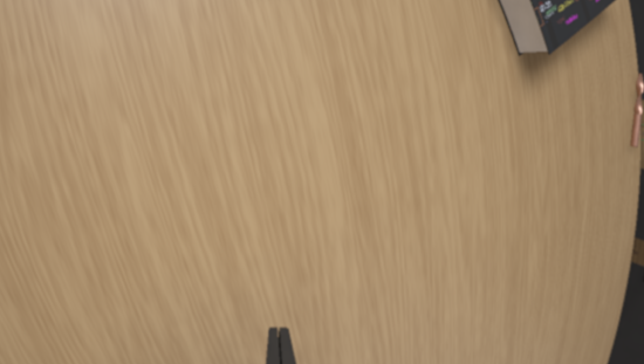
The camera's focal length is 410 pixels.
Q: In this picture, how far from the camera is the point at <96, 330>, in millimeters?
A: 194 mm
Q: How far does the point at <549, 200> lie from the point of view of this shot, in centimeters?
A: 30.9 cm
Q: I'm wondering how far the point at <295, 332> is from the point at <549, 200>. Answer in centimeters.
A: 22.9 cm
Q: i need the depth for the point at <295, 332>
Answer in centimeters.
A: 24.1 cm
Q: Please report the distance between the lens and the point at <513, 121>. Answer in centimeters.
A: 27.4 cm
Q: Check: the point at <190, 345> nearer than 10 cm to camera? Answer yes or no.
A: no
